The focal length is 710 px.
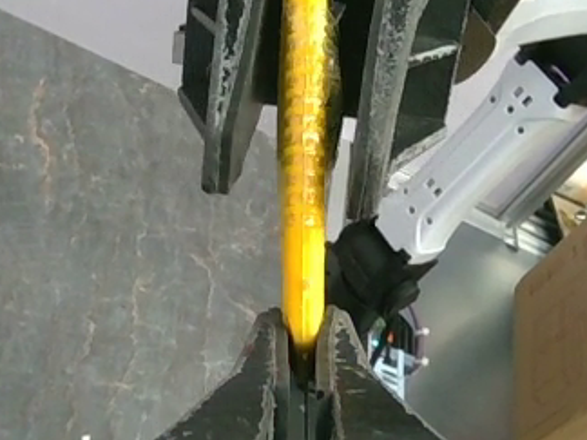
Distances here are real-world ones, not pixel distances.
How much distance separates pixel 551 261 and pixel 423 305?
0.563 feet

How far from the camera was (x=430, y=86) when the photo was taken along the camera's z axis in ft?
0.620

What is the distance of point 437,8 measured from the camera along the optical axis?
178 millimetres

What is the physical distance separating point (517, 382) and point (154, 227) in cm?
43.6

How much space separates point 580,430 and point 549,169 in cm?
38.1

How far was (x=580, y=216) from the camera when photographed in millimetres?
1073

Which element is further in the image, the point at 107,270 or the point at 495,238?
the point at 495,238

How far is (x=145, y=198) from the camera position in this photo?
0.745 metres

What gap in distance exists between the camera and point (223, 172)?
0.445 ft

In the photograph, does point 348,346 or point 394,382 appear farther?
point 394,382

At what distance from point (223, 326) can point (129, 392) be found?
119mm

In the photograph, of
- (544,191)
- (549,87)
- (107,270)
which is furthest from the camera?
(544,191)

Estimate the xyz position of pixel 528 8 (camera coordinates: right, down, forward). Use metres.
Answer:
(0.123, -0.111, 0.370)

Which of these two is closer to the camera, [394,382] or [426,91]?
[426,91]

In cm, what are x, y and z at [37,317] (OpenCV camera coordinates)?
(-21.6, 8.3, 60.3)

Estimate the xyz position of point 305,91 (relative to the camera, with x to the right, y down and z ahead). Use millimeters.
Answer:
(2, -25, 141)

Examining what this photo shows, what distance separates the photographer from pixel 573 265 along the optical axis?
0.801 metres

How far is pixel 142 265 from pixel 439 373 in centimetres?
33.6

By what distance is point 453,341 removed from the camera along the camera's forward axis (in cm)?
80.9

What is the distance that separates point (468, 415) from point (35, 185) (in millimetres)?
498

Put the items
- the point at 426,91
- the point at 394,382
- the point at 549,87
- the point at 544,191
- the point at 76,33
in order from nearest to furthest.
1. the point at 426,91
2. the point at 549,87
3. the point at 394,382
4. the point at 76,33
5. the point at 544,191

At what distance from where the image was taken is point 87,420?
0.563 meters

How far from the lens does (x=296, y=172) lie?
13.8 centimetres
